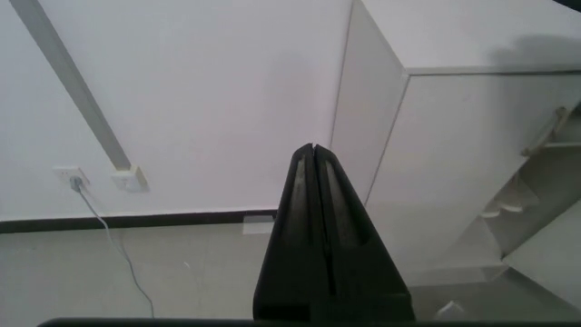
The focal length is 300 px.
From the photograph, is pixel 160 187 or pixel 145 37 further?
pixel 160 187

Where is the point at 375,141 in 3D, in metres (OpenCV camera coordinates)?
(0.133, -0.039, 0.465)

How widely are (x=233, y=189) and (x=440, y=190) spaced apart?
613mm

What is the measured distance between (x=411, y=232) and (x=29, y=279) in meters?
1.15

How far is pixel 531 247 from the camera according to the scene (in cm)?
77.7

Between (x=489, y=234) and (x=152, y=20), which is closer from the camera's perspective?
(x=152, y=20)

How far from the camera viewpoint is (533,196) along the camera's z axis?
2.517 feet

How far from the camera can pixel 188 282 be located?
95.4 cm

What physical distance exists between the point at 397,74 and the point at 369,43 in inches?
4.86

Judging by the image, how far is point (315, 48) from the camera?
0.62 metres

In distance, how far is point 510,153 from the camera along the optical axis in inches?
18.37

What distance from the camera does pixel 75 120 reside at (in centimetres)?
71.0

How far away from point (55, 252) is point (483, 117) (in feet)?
4.13

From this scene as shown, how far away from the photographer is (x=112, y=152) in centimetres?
77.5

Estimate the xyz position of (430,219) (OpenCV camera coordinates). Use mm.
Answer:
(289, 109, 611)

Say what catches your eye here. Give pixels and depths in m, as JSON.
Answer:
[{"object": "cabinet", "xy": [436, 155], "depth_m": 0.454}]

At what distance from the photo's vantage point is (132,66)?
0.62m

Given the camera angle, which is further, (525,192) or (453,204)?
(525,192)
